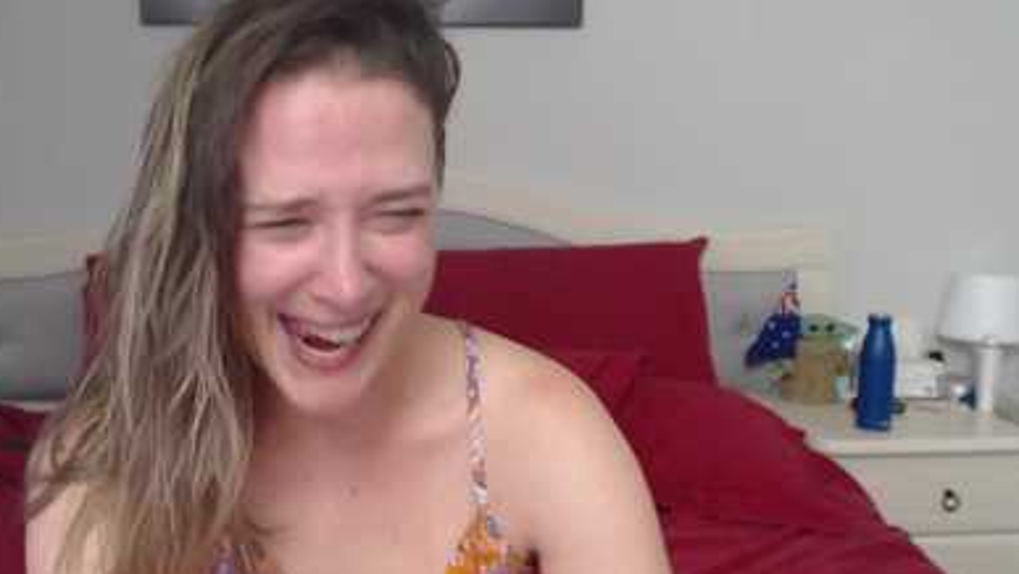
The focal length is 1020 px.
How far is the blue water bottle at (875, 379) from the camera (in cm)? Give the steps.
Opposite edges: (876, 313), (874, 431)
Actual span ≈ 26.0 cm
Span in pixels = √((876 - 874)² + (431 - 313)²) = 118 px
Distance from the camera = focal length · actual span / span in pixels = 1020 · 26.0 / 118 = 224.7 cm
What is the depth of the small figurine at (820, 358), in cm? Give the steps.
Opposite edges: (820, 314), (820, 404)
Actual span ≈ 21.3 cm
Span in pixels = 404 - 314 = 90 px
Distance from the camera = focal length · actual span / span in pixels = 1020 · 21.3 / 90 = 241.4 cm
